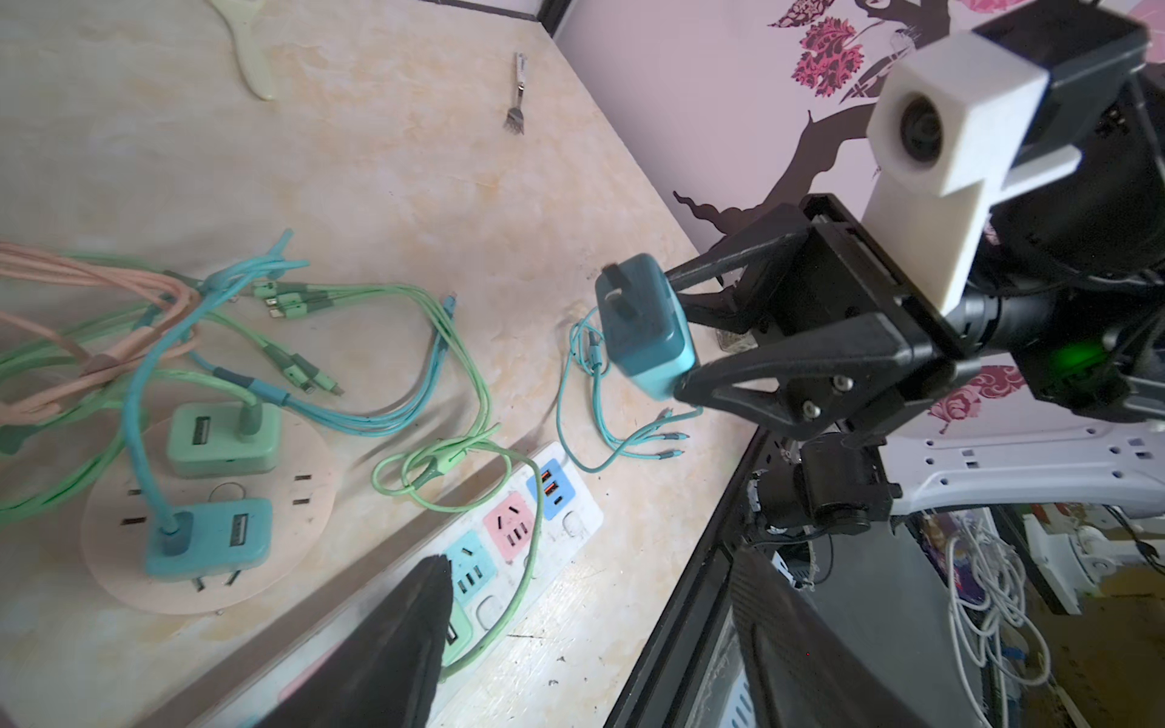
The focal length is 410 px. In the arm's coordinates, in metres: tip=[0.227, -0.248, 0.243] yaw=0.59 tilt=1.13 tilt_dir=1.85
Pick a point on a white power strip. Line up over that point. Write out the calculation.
White power strip: pixel (568, 523)
Where the gripper would land: (387, 611)
Offset right in the image ≈ 0.117 m
Offset up in the image ≈ 0.056 m
Image right, in the arm's axes = (cos(yaw), sin(yaw)) = (cos(0.59), sin(0.59)) = (0.831, 0.556)
Image up, in the arm's axes = (-sin(yaw), cos(yaw)) = (-0.556, 0.831)
Move = offset right × image right + offset up × image up = 0.117 × (0.831, 0.556) + 0.056 × (-0.556, 0.831) = (0.066, 0.112) m
Target = tip + move = (0.227, -0.248) + (0.066, 0.112) = (0.293, -0.136) m
Length of the move = √(0.066² + 0.112²) = 0.130 m
Lined up to begin with (within 0.02 m)? 0.130 ≥ 0.02, so no
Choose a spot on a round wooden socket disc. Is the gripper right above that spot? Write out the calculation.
Round wooden socket disc: pixel (207, 586)
Where the gripper would land: (387, 611)
Offset right in the image ≈ -0.090 m
Offset up in the image ≈ 0.009 m
Image right, in the arm's axes = (cos(yaw), sin(yaw)) = (cos(0.59), sin(0.59)) = (0.831, 0.556)
Image up, in the arm's axes = (-sin(yaw), cos(yaw)) = (-0.556, 0.831)
Move = offset right × image right + offset up × image up = -0.090 × (0.831, 0.556) + 0.009 × (-0.556, 0.831) = (-0.080, -0.043) m
Target = tip + move = (0.227, -0.248) + (-0.080, -0.043) = (0.147, -0.291) m
Length of the move = √((-0.080)² + (-0.043)²) = 0.091 m
Lined up (within 0.02 m)? 0.091 ≥ 0.02, so no
